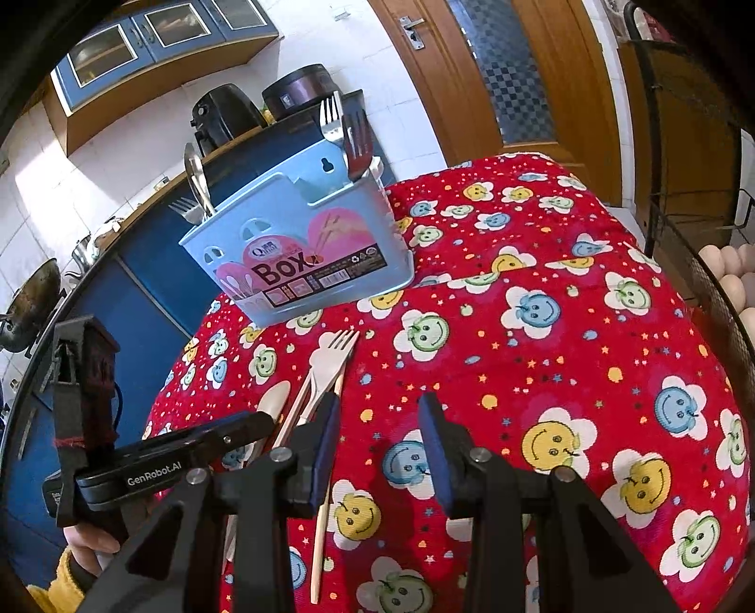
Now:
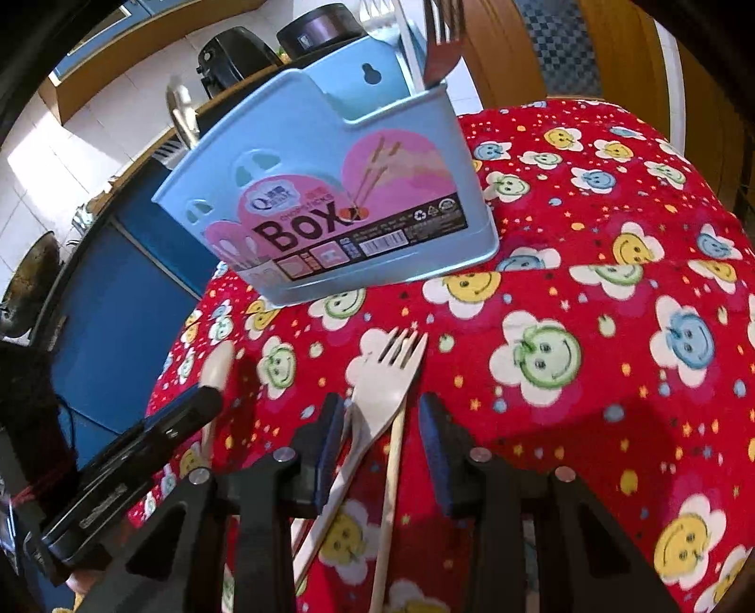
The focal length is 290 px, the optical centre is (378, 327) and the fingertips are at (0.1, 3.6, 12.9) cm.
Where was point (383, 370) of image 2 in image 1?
[330, 352]
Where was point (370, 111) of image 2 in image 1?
[323, 196]
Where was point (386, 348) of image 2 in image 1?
[333, 341]
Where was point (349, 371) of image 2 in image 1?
[311, 358]
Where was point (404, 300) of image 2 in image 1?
[345, 313]
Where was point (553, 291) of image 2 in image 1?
[434, 295]
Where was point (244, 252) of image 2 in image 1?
[243, 285]
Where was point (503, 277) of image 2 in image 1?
[404, 291]
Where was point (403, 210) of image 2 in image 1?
[344, 256]
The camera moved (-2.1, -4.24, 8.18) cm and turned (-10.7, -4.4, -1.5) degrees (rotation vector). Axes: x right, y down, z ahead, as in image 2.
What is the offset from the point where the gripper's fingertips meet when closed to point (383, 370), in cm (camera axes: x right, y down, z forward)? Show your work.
Same point in image 1: (330, 352)
Lens distortion: small
Without the rotation = (330, 352) rotated by (10.7, 4.4, 1.5) degrees = (353, 297)
Disparity in y = 297 - 370 = -73 px
Pixels from centre = 297 - 327 = -30 px
Depth = (focal length · move down - pixels from centre · move ahead) / disparity = (290 · (-4.24) - (-30) · 8.18) / (-73) = (-1229.6 - (-245.4)) / (-73) = -984.2 / (-73) = 13.5 cm
Right of the camera = (x - centre x) · depth / focal length = (383 - 378) · 13.5 / 290 = 0.2 cm
Down from the camera = (y - centre y) · depth / focal length = (370 - 327) · 13.5 / 290 = 2.0 cm
Offset = (right, down, depth) - fingertips = (0.2, 2.0, 13.5) - (0.1, 3.6, 12.9) = (0.1, -1.6, 0.6) cm
Between the fingers? maybe
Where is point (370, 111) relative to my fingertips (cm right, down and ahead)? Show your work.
Same point in image 1: (323, 196)
Lens distortion: too large to triangulate
Estimated depth ≈ 13.7 cm
Right of the camera ≈ -0.5 cm
Down from the camera ≈ -12.9 cm
Offset = (right, down, depth) - fingertips = (-0.5, -12.9, 13.7) - (0.1, 3.6, 12.9) = (-0.6, -16.5, 0.8) cm
Between the fingers? no
